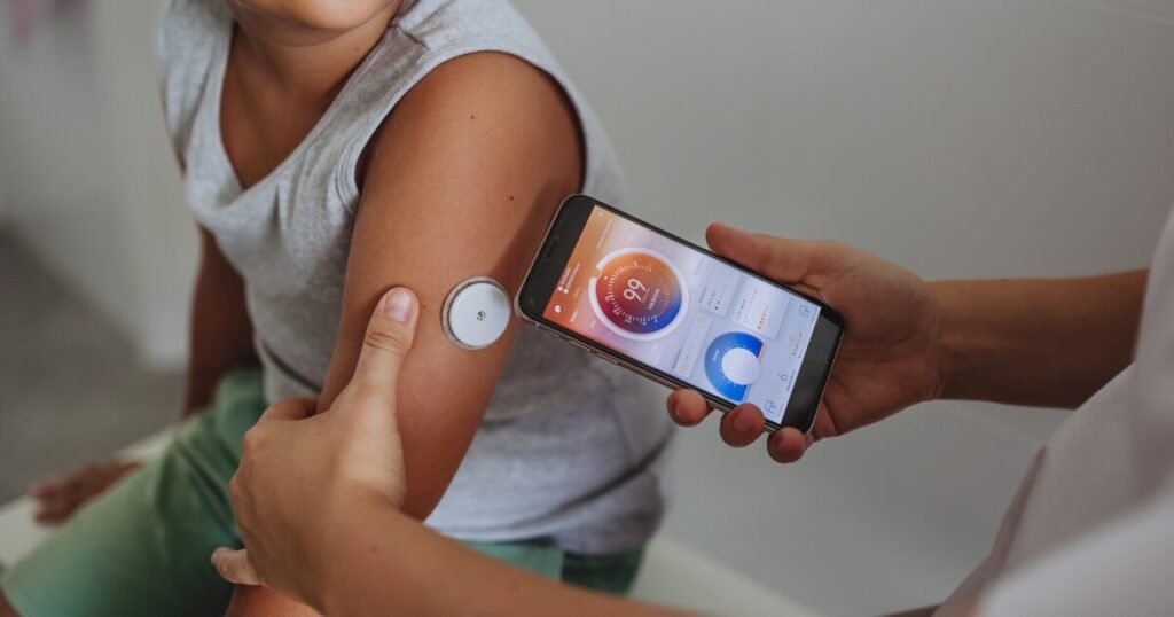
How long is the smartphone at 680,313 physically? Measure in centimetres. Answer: 14.0 centimeters
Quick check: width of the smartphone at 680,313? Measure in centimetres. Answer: 6.2 centimeters
